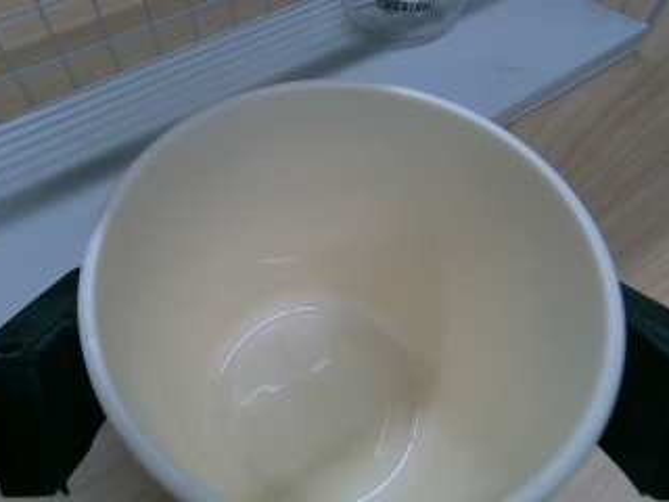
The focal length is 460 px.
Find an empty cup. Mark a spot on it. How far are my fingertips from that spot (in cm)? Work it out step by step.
Where the fingertips would meet: pixel (321, 281), depth ≈ 11.4 cm
Empty cup: pixel (350, 283), depth ≈ 12.5 cm
Ahead = object depth - fingertip depth = 12.5 - 11.4 = 1.1 cm
Right of the fingertips ≈ 0.9 cm
Down from the fingertips ≈ 0.1 cm
Total distance = sqrt(ahead^2 + right^2 + down^2) = sqrt(1.1^2 + 0.9^2 + 0.1^2) = 1.4 cm
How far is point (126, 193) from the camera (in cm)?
7.7
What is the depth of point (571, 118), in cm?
24.0
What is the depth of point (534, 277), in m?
0.08
